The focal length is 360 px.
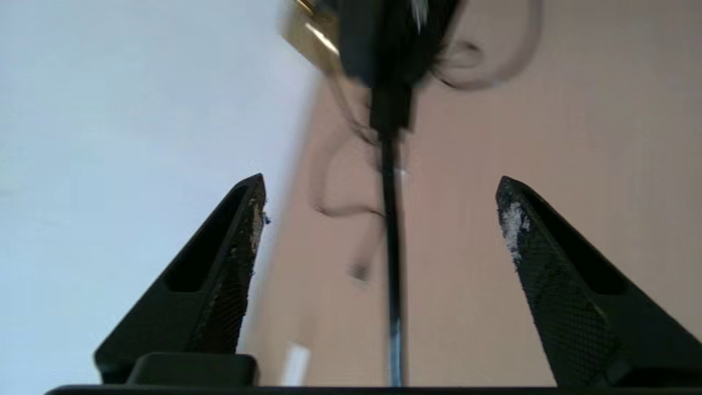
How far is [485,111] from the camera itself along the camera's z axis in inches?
17.88

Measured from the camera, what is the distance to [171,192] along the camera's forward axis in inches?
18.68

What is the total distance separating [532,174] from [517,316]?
15.3 cm

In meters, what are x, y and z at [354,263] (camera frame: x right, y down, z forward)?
(0.007, 0.086, 0.498)

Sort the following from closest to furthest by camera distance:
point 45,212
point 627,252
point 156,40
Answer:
point 627,252 < point 45,212 < point 156,40

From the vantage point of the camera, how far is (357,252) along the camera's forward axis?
500mm

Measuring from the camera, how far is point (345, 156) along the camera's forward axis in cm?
57.9

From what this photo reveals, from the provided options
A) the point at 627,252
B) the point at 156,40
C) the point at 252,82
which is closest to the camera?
the point at 627,252

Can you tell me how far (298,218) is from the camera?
596mm

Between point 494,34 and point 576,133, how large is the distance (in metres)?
0.193

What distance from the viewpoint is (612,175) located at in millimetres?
345

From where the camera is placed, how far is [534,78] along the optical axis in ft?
1.404

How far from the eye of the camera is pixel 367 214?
0.512 meters

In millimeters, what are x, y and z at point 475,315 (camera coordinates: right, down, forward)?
(135, 121, 379)

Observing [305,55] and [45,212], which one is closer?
[45,212]

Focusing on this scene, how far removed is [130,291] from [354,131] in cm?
38.6

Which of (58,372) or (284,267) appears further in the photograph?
(284,267)

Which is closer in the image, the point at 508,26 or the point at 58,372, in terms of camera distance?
the point at 58,372

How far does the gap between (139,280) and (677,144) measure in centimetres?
59.4

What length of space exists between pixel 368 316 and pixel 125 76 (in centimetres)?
42.0

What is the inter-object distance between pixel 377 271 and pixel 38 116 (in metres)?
0.414

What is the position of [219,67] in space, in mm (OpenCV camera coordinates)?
(-189, -197, 525)

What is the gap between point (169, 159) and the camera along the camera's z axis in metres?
0.473
